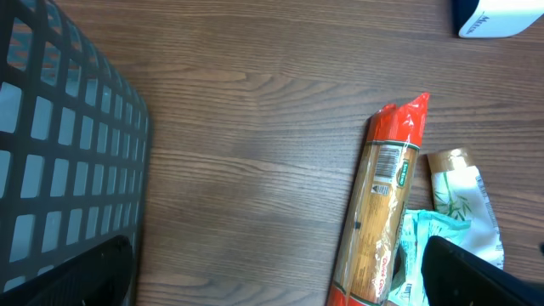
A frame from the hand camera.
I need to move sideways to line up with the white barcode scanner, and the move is 276 mm to the right.
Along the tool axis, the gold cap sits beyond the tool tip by 231 mm.
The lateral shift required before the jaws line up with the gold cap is 220 mm to the right.
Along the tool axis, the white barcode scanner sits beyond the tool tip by 325 mm.
